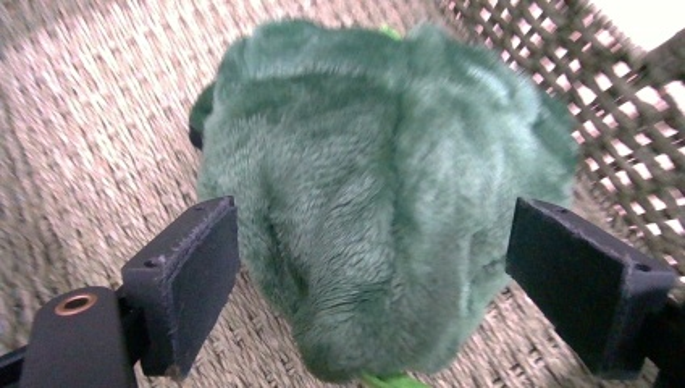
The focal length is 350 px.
From the viewpoint of this photo, the point at column 172, row 167 is 7.1 in away.
Comparing how far the point at column 529, row 244 and the point at column 448, row 269 are from the camera, the nearer is the point at column 529, row 244.
The point at column 139, row 193 is at a depth of 6.9 in.
The depth at the point at column 277, row 146 is 4.9 in.
The camera sees the point at column 215, row 333 at a depth of 6.4 in.
Relative to the camera, the point at column 102, row 70 sits at a depth of 7.6 in.
